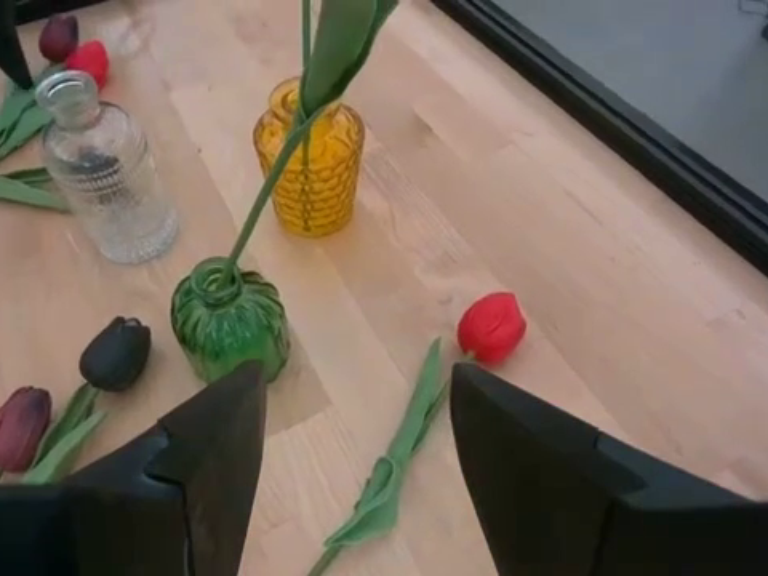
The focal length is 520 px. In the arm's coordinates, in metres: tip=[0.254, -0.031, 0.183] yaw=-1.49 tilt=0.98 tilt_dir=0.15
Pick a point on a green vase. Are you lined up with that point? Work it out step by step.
Green vase: at (228, 317)
Where the gripper would land if lowered vertically: (375, 537)
Gap right in the picture: about -0.070 m
Gap up in the picture: about 0.099 m
Picture right, in the arm's axes = (cos(yaw), sin(yaw)) = (cos(-1.49), sin(-1.49)) = (0.081, -0.997)
Picture up, in the arm's axes = (-sin(yaw), cos(yaw)) = (0.997, 0.081)
Move = gap right * picture right + gap up * picture up = -0.070 * (0.081, -0.997) + 0.099 * (0.997, 0.081) = (0.093, 0.078) m
New position = tip + move = (0.254, -0.031) + (0.093, 0.078) = (0.347, 0.047) m
Distance to move = sqrt(0.093^2 + 0.078^2) = 0.121 m
Lined up (within 0.02 m)? 0.121 >= 0.02, so no
